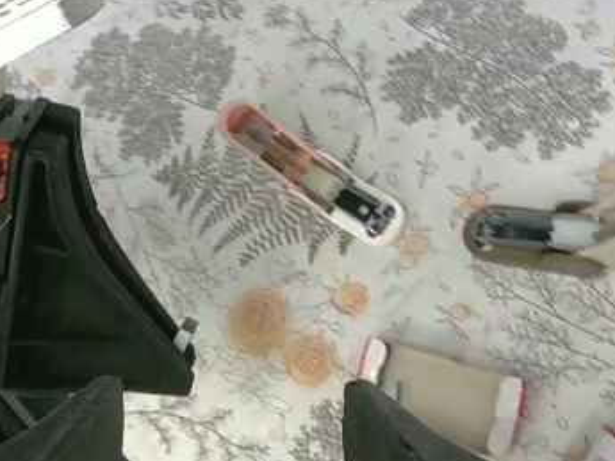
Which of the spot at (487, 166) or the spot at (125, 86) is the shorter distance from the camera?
the spot at (487, 166)
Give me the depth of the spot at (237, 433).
37.3 cm
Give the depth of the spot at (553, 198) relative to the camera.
34.6 cm
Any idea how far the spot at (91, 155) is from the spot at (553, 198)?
31.5 cm
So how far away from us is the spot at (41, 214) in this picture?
23.5 cm
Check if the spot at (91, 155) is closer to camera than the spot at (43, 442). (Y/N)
N
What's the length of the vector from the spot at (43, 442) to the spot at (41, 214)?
15.1 cm
